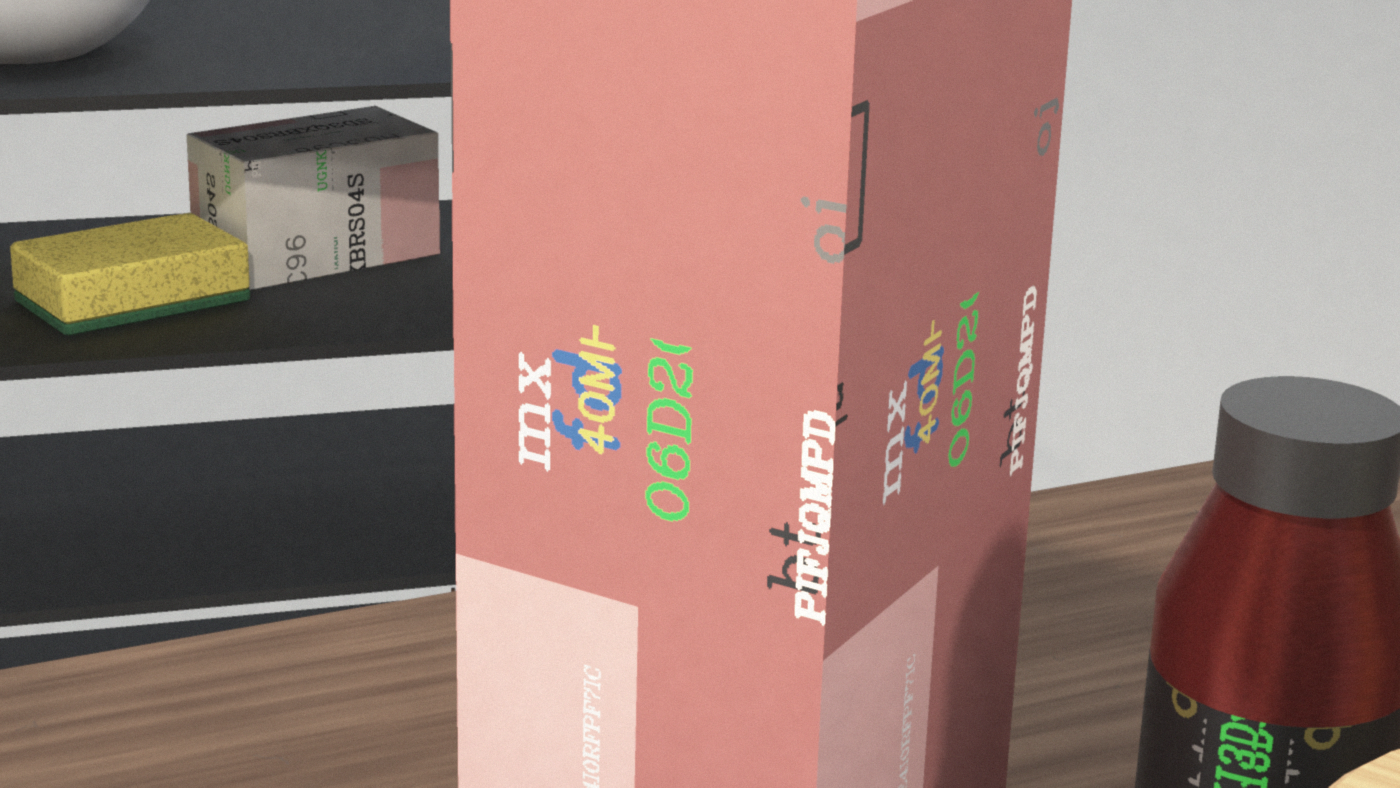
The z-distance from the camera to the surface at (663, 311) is 36.1 centimeters.
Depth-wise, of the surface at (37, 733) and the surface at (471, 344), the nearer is the surface at (471, 344).
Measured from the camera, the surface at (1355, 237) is 337.5 centimeters away.
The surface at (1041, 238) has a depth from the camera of 40.8 centimeters.
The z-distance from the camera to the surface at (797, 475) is 35.8 centimeters.
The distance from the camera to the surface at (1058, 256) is 325.5 centimeters.
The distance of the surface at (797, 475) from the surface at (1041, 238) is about 7.7 centimeters.
